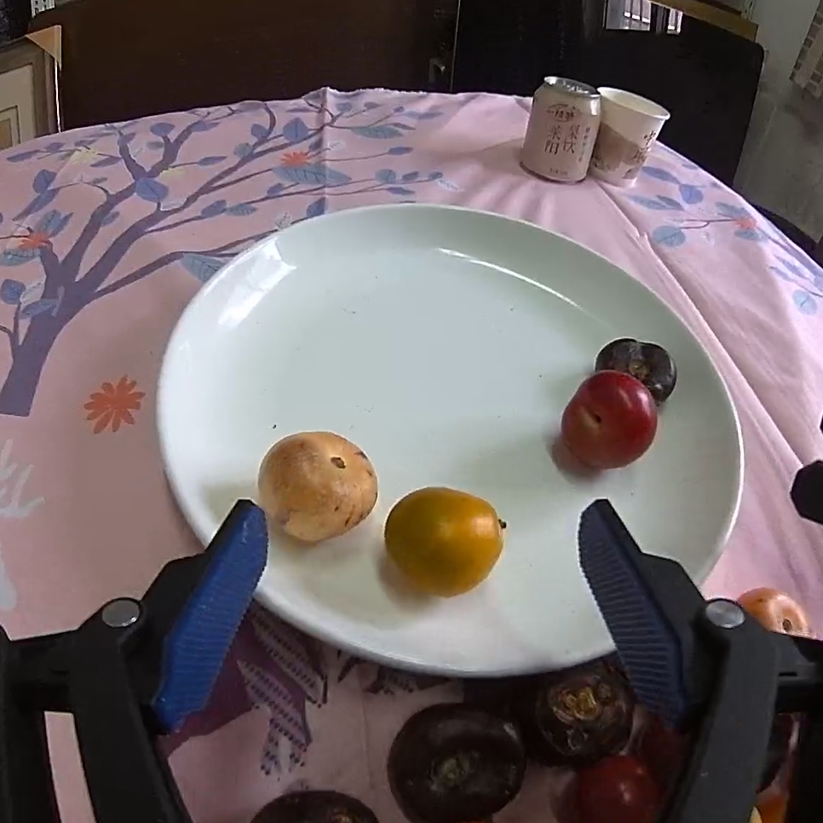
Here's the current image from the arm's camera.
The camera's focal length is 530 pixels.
From the camera's view, would pushing the orange citrus on its left side make it slide toward the tan round fruit at (x=317, y=486)?
A) no
B) yes

A)

If I put my fingers on the right side of the orange citrus, from the camera's view, are they between the orange citrus and the tan round fruit at (x=317, y=486)?
A) yes
B) no

B)

